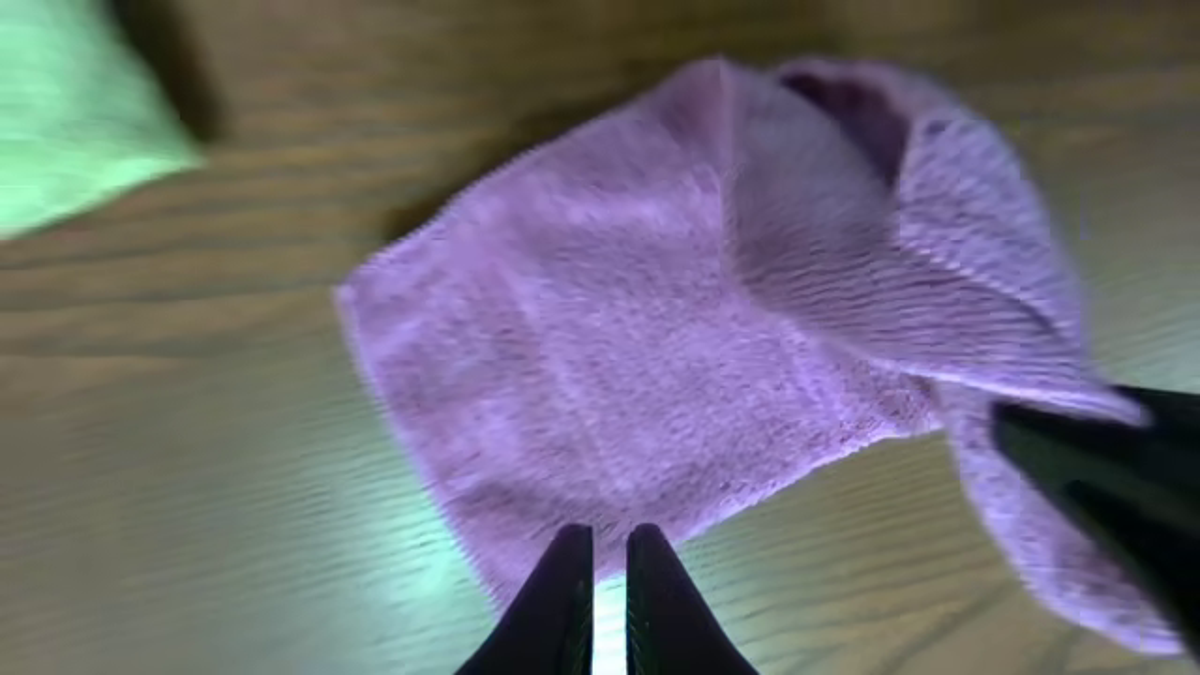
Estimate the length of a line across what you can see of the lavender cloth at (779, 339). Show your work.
True size ≈ 21.0 cm
Endpoints: (339, 306), (1087, 363)
Size in the image = sqrt((1087 - 339)^2 + (363 - 306)^2) = 750 px
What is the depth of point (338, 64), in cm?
20.4
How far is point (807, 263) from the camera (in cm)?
12.1
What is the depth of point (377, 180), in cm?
21.0
